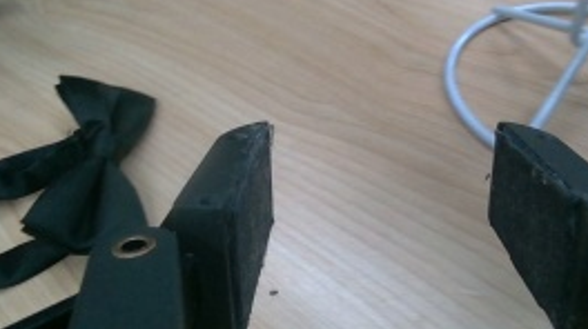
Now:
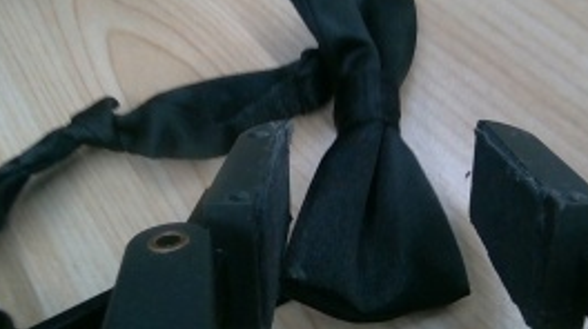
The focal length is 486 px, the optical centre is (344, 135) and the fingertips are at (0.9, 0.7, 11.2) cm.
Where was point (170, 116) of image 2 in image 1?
out of view
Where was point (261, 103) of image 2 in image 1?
[43, 160]
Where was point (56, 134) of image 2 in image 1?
out of view
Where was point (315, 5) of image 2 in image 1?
[77, 105]
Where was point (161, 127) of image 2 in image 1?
out of view
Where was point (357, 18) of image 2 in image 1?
[103, 110]
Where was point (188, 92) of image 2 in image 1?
[5, 162]
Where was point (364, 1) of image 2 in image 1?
[114, 102]
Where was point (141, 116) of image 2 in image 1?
out of view
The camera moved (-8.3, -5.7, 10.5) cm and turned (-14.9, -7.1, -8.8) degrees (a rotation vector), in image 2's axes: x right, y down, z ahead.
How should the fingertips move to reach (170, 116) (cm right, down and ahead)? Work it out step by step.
Same point in image 1: out of view, so can't triangulate
Depth by eye ~ 12.3 cm
Right of the camera = (x - centre x) * depth / focal length = (170 - 344) * 12.3 / 486 = -4.4 cm
Down from the camera = (y - centre y) * depth / focal length = (116 - 135) * 12.3 / 486 = -0.5 cm
Offset = (right, down, depth) - fingertips = (-4.4, -0.5, 12.3) - (0.9, 0.7, 11.2) = (-5.3, -1.2, 1.1) cm
Between the fingers? no
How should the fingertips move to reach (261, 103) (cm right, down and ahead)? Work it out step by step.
Same point in image 1: (43, 160)
Lens distortion: small
Corrected for the turn = (43, 160) rotated by (14.9, 7.1, 8.8) degrees = (122, -6)
Parallax in x = 122 - 261 = -139 px
Pixels from centre = 122 - 344 = -222 px
Depth = (focal length * move right - pixels from centre * move ahead) / parallax = (486 * (-8.3) - (-222) * 10.5) / (-139) = (-4033.8 - (-2331)) / (-139) = -1702.8 / (-139) = 12.3 cm
Right of the camera = (x - centre x) * depth / focal length = (261 - 344) * 12.3 / 486 = -2.1 cm
Down from the camera = (y - centre y) * depth / focal length = (103 - 135) * 12.3 / 486 = -0.8 cm
Offset = (right, down, depth) - fingertips = (-2.1, -0.8, 12.3) - (0.9, 0.7, 11.2) = (-3.0, -1.5, 1.1) cm
Between the fingers? maybe
